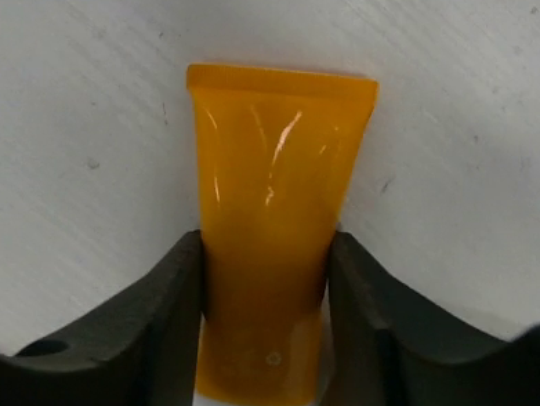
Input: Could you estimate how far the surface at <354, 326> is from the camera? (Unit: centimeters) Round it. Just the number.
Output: 9
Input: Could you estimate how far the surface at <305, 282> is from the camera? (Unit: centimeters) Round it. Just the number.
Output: 13
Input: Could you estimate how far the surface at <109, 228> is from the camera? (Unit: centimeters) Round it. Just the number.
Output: 15
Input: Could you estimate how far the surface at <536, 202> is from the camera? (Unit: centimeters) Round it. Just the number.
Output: 15
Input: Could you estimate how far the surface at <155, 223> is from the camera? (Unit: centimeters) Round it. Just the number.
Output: 15
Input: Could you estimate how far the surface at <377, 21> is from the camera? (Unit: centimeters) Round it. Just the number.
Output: 13
